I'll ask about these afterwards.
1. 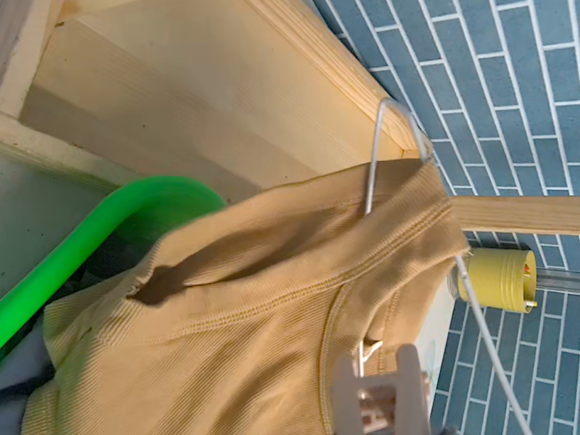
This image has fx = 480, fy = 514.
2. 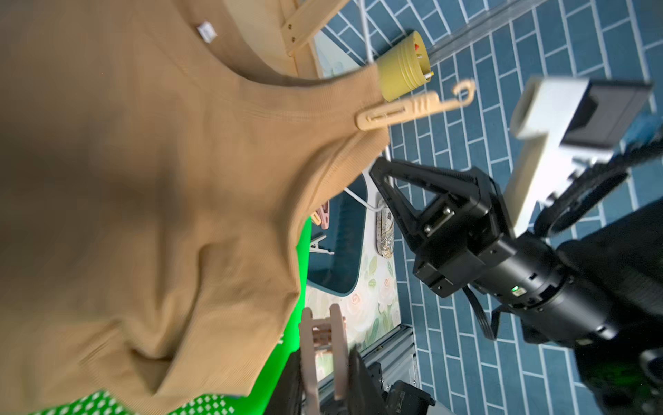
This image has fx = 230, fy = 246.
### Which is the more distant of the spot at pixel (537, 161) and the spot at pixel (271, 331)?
spot at pixel (271, 331)

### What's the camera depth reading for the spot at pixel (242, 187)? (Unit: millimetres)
178

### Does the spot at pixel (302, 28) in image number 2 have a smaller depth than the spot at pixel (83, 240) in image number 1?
No

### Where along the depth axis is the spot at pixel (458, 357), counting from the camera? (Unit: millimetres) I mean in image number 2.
641

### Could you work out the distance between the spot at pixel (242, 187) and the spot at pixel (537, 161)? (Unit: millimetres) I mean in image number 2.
192

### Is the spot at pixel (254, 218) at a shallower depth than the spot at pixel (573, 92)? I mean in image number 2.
No

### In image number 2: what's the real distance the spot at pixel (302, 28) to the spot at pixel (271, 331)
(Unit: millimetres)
468

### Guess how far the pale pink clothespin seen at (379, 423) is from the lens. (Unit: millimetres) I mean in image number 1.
89

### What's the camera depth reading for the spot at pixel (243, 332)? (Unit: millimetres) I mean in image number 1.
261

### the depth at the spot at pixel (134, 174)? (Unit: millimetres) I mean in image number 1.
376

